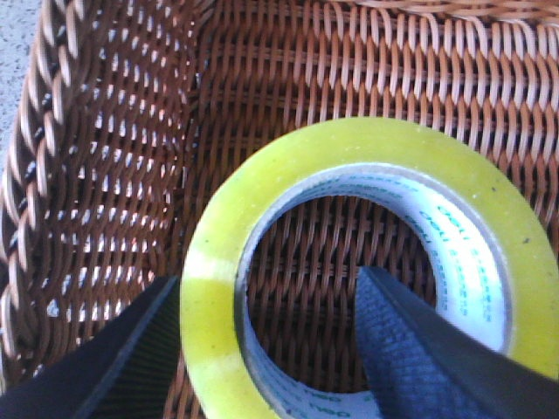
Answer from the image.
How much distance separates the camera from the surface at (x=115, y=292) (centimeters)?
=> About 15.9 cm.
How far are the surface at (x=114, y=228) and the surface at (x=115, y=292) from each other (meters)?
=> Somewhere around 0.024 m.
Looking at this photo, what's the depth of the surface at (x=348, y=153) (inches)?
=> The camera is 5.0 in from the surface at (x=348, y=153).
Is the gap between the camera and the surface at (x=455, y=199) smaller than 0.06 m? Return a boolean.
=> False
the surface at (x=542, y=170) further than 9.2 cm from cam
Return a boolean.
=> True
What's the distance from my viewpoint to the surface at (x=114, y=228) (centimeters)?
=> It's 15.9 cm away.
